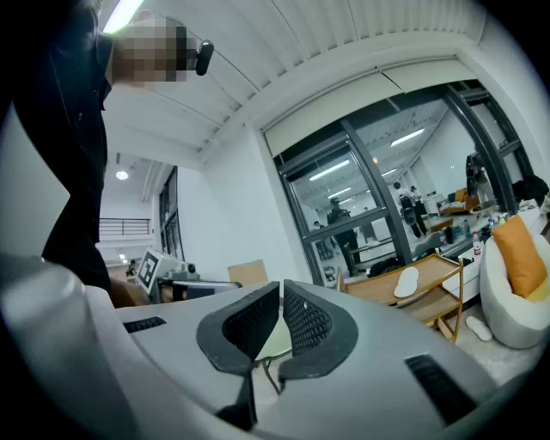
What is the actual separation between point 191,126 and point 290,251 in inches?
81.84

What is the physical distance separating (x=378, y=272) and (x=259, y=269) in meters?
1.213

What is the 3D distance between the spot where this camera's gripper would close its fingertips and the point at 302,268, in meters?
1.156

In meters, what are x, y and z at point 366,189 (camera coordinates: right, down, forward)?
(0.862, -0.285, 1.138)

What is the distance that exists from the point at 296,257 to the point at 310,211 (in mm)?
553

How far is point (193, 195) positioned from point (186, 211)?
44.1 cm

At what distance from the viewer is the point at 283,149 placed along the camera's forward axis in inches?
55.43

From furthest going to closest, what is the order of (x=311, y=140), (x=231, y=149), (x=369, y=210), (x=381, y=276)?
(x=231, y=149) → (x=311, y=140) → (x=369, y=210) → (x=381, y=276)

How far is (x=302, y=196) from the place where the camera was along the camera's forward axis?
148.9cm

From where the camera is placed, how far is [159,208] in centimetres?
451.7

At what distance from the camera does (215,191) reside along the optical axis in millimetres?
1690

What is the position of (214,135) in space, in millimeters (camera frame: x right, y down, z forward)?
(-1005, -1272, 1673)

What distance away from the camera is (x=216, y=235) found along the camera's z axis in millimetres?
1647

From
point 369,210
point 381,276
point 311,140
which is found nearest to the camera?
point 381,276

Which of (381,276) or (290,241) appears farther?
(290,241)

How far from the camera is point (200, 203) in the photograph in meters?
1.906

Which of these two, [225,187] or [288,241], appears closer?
[288,241]

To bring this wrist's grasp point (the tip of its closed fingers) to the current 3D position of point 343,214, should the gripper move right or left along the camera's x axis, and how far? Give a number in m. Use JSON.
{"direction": "right", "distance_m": 0.658}

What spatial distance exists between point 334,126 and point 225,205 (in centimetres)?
156.5

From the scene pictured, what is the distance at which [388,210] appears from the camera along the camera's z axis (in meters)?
0.912

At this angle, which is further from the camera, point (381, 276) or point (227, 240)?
point (227, 240)

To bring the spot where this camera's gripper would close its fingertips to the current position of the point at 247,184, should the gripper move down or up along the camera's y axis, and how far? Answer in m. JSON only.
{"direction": "up", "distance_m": 0.424}

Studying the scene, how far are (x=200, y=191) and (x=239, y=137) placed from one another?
107.4cm

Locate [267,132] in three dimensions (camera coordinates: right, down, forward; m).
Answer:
(-0.161, -1.130, 1.534)

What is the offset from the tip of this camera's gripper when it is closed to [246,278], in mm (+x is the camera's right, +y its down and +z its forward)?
(-366, 623, 1233)

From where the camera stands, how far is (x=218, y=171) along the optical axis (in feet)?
5.489

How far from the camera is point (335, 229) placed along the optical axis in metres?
1.167
